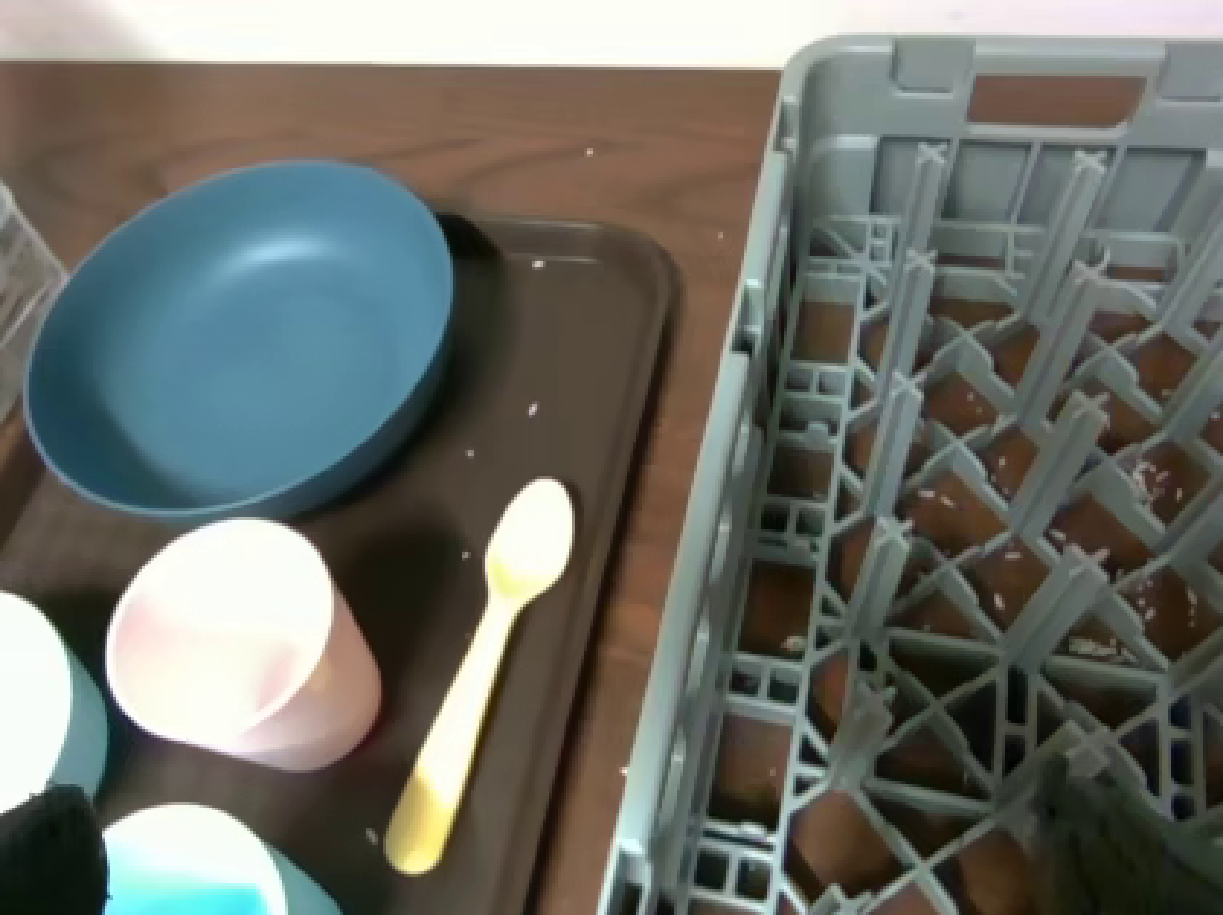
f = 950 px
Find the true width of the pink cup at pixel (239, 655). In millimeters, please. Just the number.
90
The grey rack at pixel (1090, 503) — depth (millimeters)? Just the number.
357
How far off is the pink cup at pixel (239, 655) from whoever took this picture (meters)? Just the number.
0.342
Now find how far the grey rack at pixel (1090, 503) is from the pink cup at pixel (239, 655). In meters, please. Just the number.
0.324
